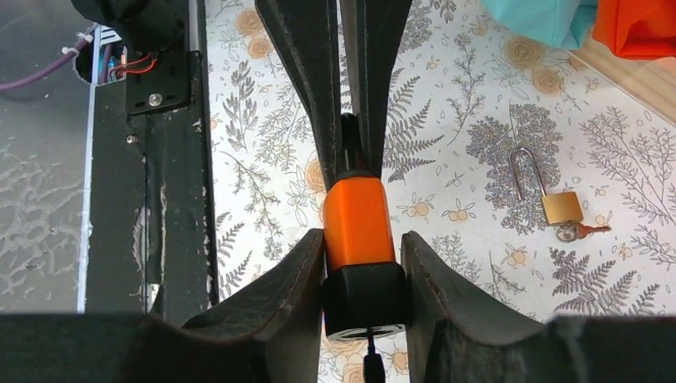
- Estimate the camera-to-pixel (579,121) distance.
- 40.4 cm
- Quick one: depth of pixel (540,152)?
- 40.1 cm
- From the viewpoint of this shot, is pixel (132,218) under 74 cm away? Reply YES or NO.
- YES
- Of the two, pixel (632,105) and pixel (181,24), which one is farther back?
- Pixel (181,24)
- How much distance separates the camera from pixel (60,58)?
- 52.4 cm
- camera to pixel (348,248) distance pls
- 11.7 cm
